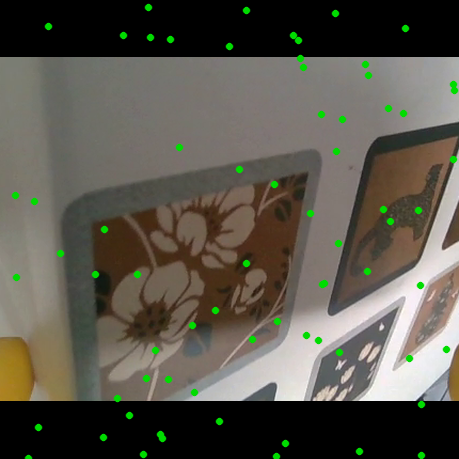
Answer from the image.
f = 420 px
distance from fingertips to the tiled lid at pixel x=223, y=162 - 4.8 centimeters
